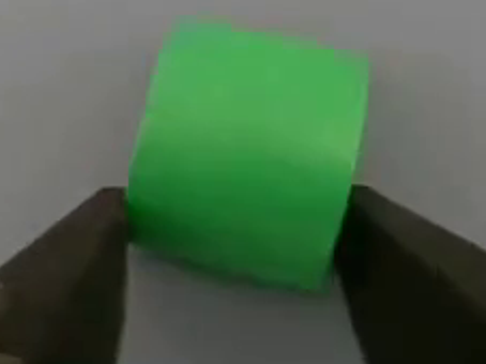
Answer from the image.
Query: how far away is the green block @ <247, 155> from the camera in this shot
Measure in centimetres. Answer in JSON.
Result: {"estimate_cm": 9.2}
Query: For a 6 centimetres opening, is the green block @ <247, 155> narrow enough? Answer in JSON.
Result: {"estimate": true}
